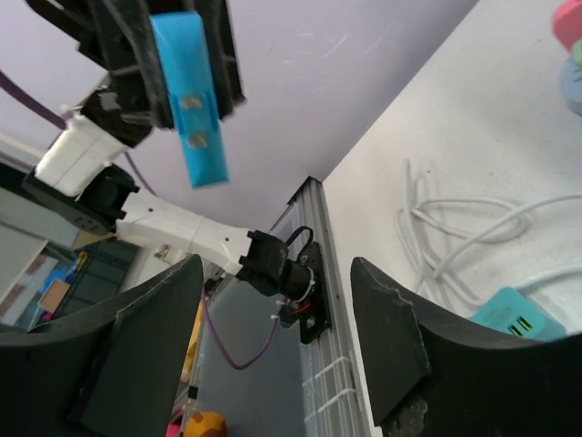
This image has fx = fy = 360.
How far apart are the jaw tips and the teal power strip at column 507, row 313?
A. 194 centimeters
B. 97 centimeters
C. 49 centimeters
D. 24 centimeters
D
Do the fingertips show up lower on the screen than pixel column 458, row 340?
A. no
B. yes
A
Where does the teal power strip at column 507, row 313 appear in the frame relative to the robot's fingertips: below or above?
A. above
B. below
B
